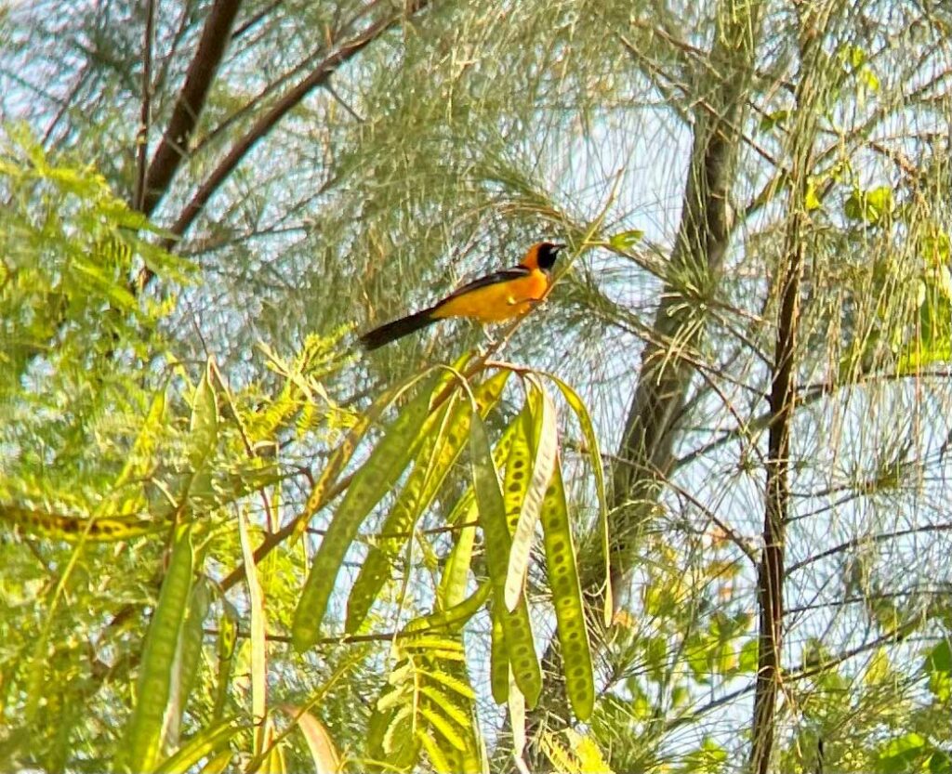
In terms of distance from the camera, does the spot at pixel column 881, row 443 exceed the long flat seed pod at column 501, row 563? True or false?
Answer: True.
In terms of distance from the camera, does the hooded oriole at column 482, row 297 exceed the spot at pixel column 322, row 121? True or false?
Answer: False.
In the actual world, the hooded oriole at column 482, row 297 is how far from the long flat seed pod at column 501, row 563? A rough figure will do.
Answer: 82 centimetres.
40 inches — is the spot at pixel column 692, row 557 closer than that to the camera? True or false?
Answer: False.
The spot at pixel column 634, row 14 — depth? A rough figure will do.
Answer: 234 centimetres.
